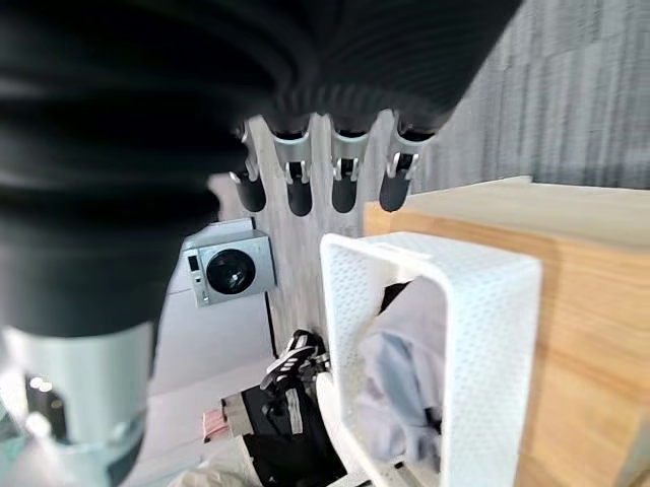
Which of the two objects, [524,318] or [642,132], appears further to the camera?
[642,132]

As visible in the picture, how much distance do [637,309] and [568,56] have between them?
523mm

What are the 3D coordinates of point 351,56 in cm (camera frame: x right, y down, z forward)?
(0.8, -4.0, 6.4)

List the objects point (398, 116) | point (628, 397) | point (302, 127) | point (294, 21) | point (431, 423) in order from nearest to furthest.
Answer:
1. point (294, 21)
2. point (398, 116)
3. point (302, 127)
4. point (628, 397)
5. point (431, 423)

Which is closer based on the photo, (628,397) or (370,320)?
(628,397)

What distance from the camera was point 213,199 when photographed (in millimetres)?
66

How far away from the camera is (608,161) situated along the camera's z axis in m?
0.53

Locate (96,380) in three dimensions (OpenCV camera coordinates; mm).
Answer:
(-42, 24, 64)

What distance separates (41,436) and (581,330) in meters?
0.36

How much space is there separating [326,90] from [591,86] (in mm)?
691

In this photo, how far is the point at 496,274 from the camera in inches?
11.22

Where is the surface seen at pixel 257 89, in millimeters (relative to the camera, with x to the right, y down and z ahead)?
(-10, -32, 60)

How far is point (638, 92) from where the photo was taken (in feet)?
1.55

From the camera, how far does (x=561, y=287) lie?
0.29 metres

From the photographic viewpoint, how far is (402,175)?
6.60 inches

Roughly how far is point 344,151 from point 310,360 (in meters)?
1.54

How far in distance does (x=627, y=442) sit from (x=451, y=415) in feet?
0.50

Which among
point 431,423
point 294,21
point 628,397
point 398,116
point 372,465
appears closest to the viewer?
point 294,21

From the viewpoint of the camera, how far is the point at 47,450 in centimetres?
6.6

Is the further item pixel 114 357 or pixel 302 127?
pixel 302 127

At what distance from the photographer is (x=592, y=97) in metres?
0.53

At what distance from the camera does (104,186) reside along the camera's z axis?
52mm

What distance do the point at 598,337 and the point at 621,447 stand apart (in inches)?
4.14
